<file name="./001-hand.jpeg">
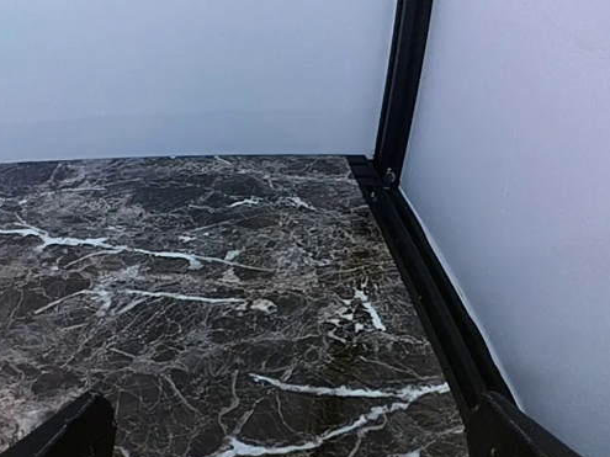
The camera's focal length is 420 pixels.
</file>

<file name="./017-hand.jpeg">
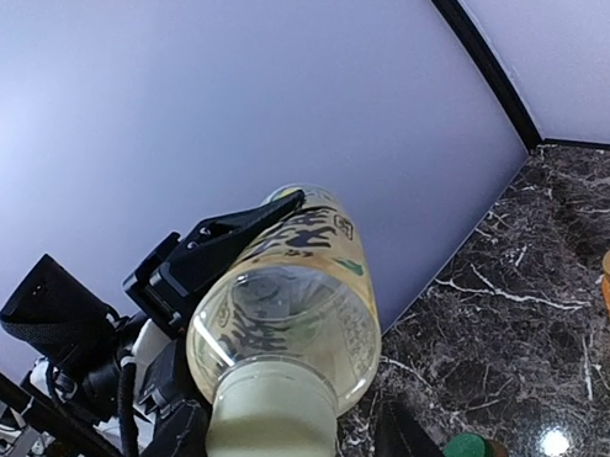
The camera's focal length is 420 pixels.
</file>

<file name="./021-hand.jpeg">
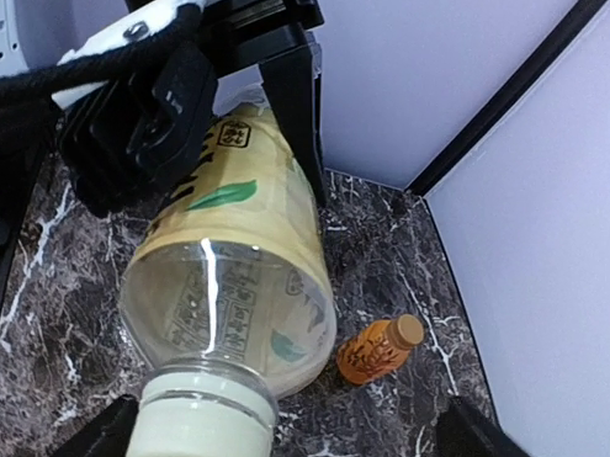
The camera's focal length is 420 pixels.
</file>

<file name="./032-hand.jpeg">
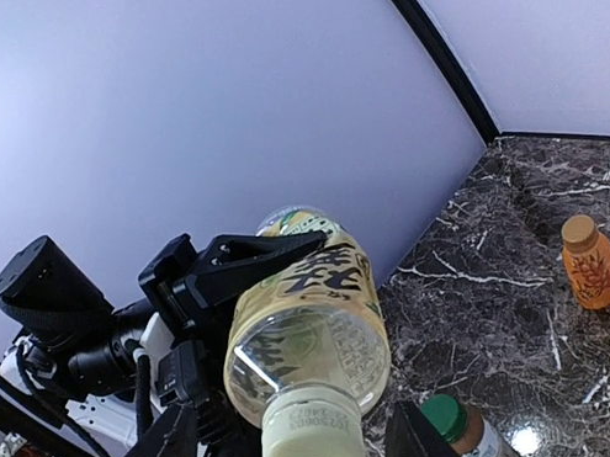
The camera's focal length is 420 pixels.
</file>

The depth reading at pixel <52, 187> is 0.528 m.
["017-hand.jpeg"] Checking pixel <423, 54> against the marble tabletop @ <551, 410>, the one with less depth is the marble tabletop @ <551, 410>.
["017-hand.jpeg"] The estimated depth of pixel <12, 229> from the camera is 0.518 m.
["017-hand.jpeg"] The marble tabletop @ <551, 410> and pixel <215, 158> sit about 0.558 m from each other.
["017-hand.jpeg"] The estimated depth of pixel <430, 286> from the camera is 0.706 m.
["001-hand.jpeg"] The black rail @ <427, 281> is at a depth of 0.330 m.
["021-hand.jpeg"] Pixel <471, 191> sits 0.790 m from the camera.
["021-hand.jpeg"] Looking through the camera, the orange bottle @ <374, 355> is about 0.472 m away.
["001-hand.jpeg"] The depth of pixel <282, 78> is 0.438 m.
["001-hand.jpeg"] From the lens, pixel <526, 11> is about 0.252 m away.
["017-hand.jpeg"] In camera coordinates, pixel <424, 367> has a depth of 0.591 m.
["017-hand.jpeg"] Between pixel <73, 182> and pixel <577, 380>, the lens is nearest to pixel <577, 380>.
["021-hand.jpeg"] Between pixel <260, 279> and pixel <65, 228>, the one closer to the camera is pixel <260, 279>.
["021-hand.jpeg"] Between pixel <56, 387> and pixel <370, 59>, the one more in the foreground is pixel <56, 387>.
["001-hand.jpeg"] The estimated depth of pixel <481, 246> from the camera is 0.330 m.
